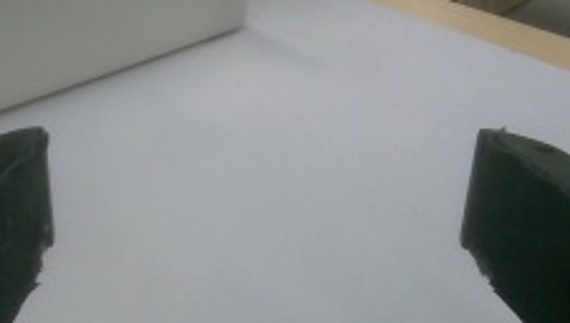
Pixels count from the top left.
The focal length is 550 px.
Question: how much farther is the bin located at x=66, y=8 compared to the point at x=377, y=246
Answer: 6.6 cm.

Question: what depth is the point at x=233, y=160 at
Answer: 33.6 cm.

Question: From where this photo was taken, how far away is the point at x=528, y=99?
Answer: 39.8 cm.

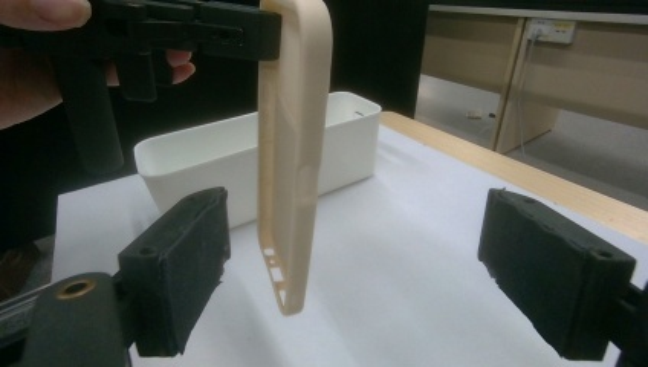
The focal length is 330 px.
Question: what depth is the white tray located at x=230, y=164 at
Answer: 32.9 cm.

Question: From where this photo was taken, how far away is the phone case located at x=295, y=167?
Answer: 14.7 cm.

